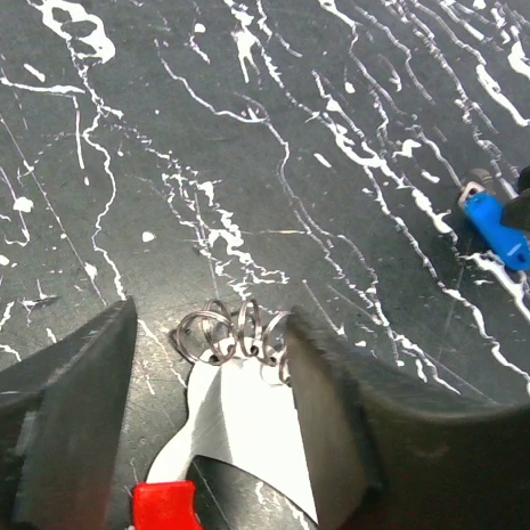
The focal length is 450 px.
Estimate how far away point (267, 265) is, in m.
0.193
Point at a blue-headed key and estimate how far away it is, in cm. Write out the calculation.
Location: (481, 208)
Endpoints: (466, 186), (528, 269)
Size in the image = sqrt((528 - 466)^2 + (269 - 186)^2) = 104 px
True size ≈ 5.6 cm
Depth = focal length * true size / size in the image = 450 * 5.6 / 104 = 24.2 cm
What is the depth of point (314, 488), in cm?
10.8
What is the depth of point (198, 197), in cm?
19.4
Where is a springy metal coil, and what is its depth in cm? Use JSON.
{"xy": [215, 312], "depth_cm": 17.6}
